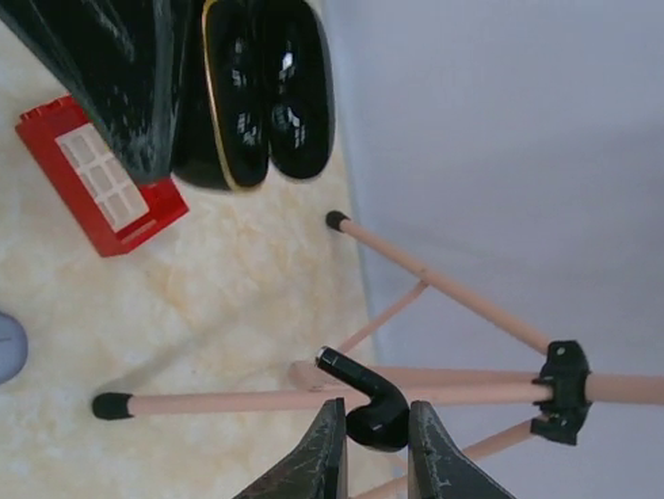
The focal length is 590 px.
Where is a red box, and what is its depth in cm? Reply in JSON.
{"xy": [123, 210], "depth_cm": 42.7}
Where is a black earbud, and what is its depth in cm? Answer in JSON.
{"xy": [374, 421], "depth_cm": 13.8}
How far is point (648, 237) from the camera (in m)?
0.542
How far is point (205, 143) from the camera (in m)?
0.159
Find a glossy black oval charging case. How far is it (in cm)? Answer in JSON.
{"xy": [255, 115], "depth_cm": 16.8}
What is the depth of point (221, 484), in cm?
50.4
